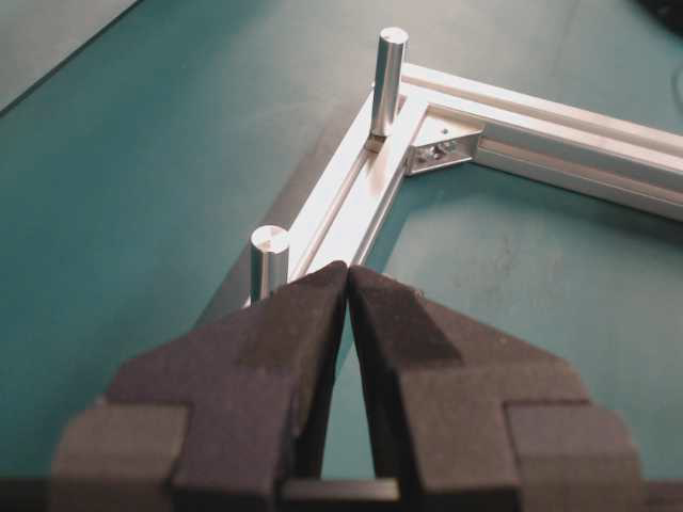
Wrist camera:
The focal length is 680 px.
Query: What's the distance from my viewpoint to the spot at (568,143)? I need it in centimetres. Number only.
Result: 33.5
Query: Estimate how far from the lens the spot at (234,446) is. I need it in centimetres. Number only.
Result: 6.9
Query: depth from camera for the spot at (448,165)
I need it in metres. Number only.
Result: 0.350
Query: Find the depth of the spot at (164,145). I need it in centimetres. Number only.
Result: 35.3
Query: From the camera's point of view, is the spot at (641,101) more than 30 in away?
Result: no
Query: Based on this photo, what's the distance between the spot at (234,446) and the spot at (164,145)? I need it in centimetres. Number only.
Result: 30.4
